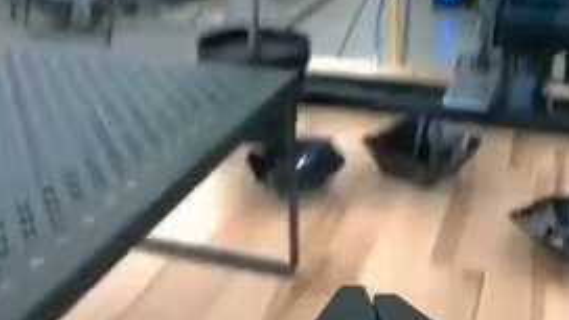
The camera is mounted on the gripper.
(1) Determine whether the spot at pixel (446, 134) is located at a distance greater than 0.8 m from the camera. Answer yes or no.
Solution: no
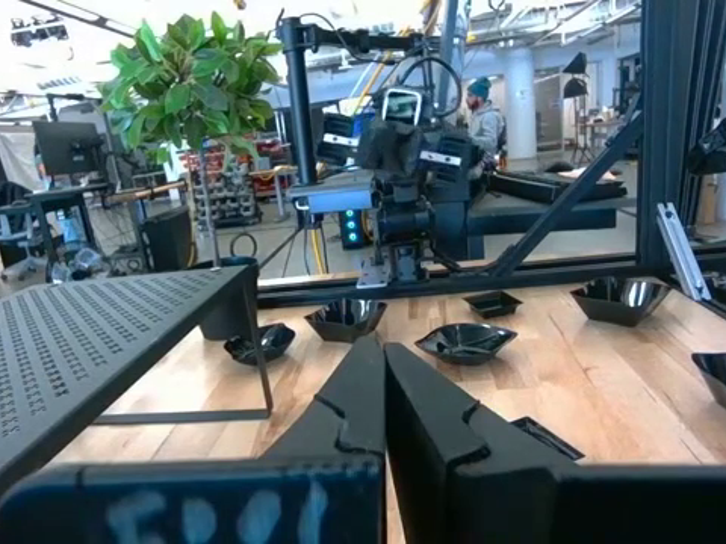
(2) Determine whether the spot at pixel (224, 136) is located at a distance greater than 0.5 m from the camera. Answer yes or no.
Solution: yes
